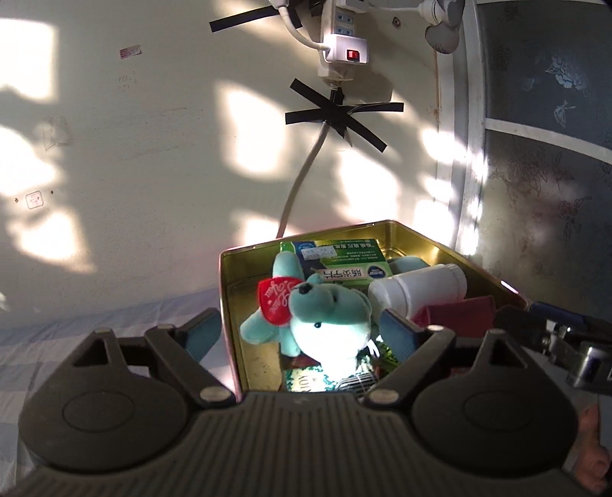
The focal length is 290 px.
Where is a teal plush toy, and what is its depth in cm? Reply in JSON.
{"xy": [315, 318], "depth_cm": 22.7}
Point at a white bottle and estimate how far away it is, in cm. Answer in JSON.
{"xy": [406, 292], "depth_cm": 26.4}
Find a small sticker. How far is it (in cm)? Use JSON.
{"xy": [132, 51], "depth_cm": 28.2}
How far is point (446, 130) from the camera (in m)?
0.510
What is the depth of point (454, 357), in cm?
8.4
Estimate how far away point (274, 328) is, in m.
0.241
